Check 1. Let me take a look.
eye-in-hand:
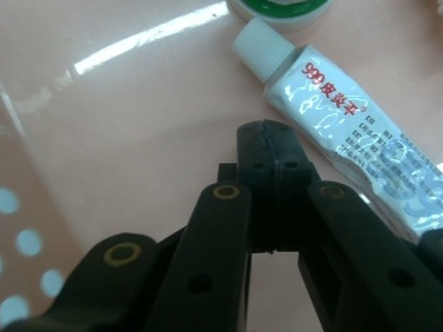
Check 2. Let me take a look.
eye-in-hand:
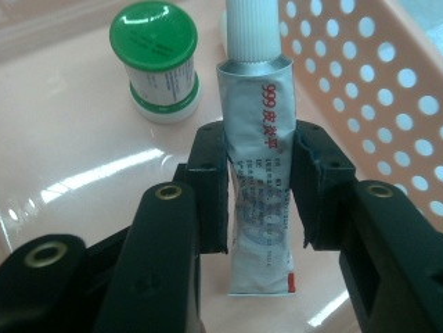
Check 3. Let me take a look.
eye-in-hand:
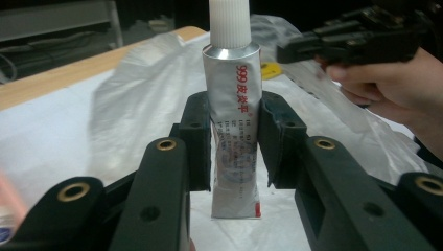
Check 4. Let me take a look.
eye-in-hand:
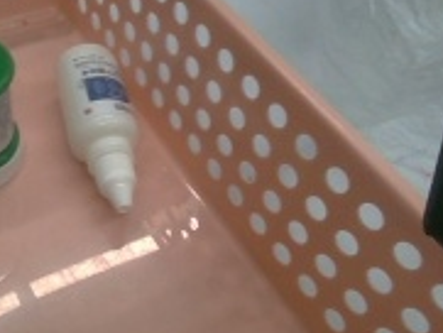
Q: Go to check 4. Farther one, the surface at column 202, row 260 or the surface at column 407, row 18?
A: The surface at column 407, row 18, by depth.
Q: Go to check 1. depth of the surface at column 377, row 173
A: It's 9.5 centimeters away.
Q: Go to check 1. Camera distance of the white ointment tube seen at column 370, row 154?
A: Estimated at 9.4 centimeters.
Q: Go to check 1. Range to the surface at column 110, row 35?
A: Estimated at 11.2 centimeters.
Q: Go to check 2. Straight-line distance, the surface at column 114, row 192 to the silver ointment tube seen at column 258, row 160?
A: roughly 10.6 centimeters
